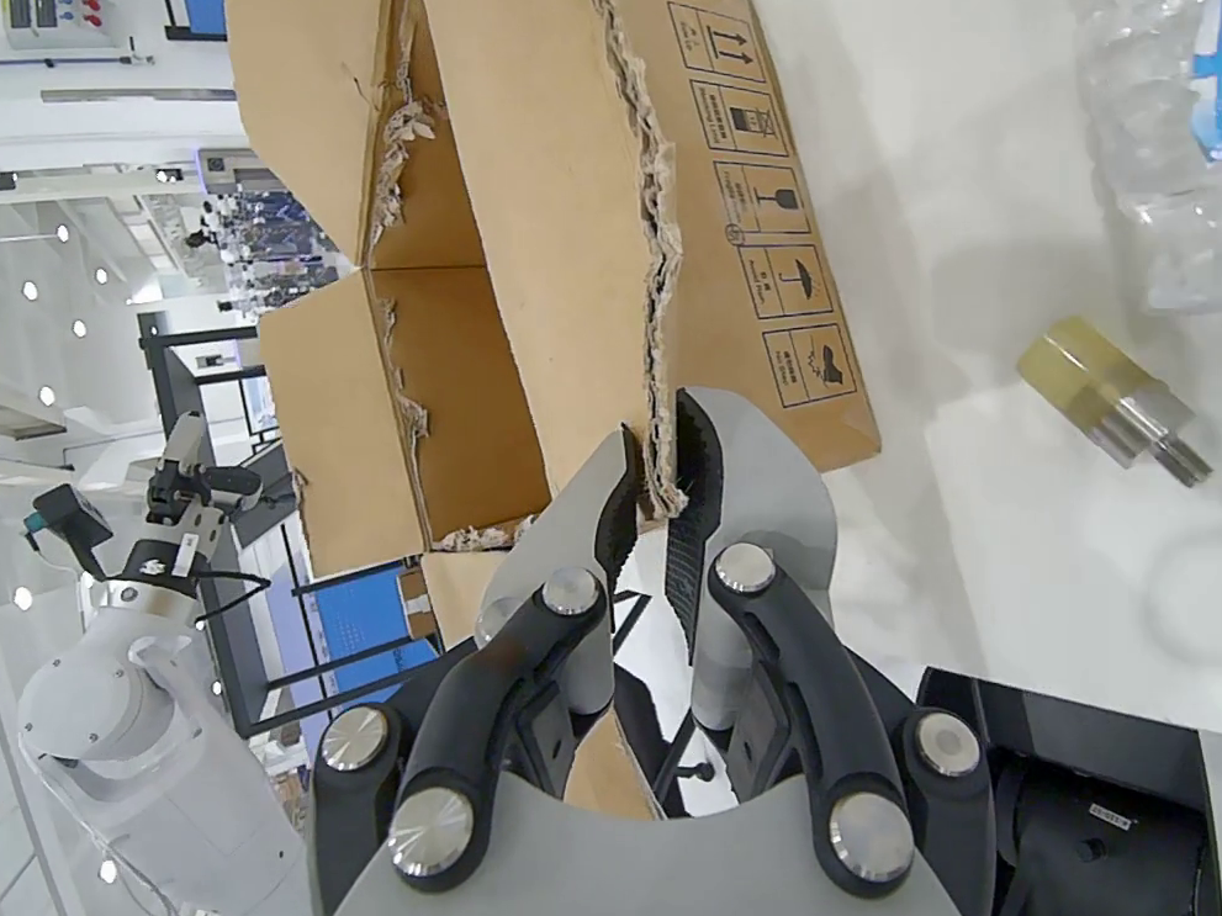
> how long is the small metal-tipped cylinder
~6.2 cm
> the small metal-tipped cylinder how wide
~2.6 cm
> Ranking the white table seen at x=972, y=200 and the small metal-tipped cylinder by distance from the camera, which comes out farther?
the white table
